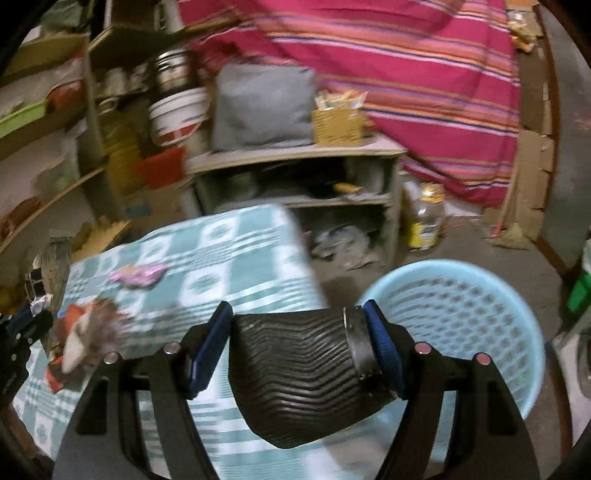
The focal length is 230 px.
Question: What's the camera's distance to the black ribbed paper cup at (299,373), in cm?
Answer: 9.0 centimetres

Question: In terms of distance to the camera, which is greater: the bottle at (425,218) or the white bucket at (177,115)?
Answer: the bottle

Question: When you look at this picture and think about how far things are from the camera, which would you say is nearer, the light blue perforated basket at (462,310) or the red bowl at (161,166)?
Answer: the light blue perforated basket

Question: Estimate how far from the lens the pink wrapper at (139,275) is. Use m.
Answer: 0.340 metres

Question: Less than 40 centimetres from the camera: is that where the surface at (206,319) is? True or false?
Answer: true

